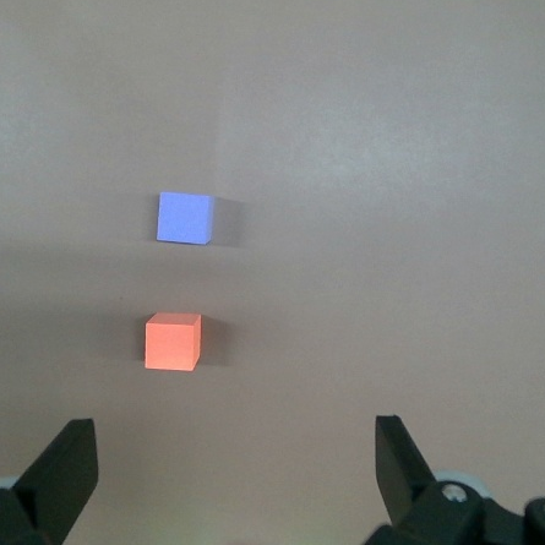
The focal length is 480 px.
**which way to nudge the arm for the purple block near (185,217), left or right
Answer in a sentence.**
To center on the purple block near (185,217), the arm must translate left.

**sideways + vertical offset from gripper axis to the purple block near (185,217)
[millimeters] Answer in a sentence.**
To line the gripper up with the purple block near (185,217) in its own frame, it should move 85 mm left and 55 mm up.

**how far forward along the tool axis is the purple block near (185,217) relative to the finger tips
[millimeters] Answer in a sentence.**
The axial distance from the jaws to the purple block near (185,217) is 425 mm.

